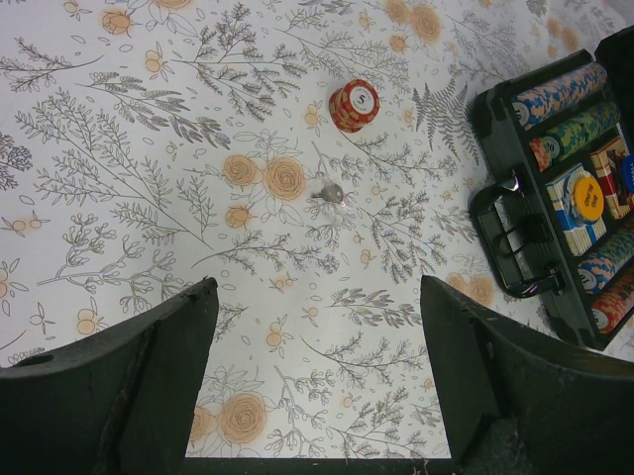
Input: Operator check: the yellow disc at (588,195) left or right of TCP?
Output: right
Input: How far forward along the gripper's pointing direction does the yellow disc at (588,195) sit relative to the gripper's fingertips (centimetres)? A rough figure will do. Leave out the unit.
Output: 23
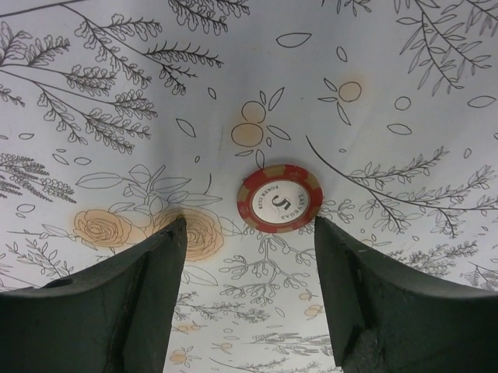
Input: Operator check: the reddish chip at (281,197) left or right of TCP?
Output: right
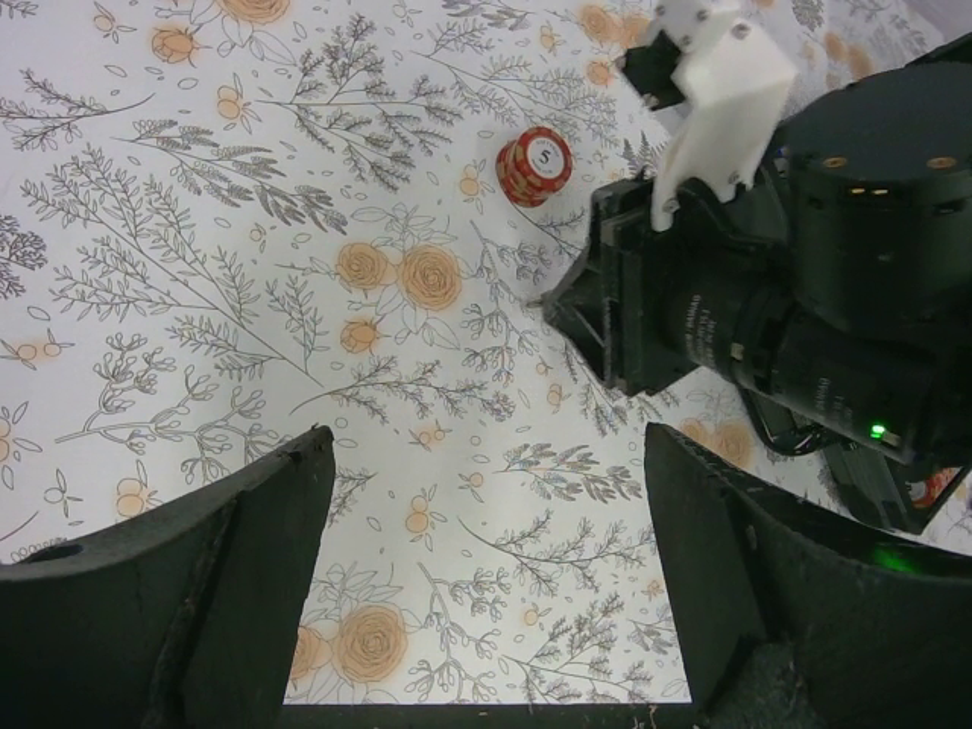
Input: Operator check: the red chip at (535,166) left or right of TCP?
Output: right
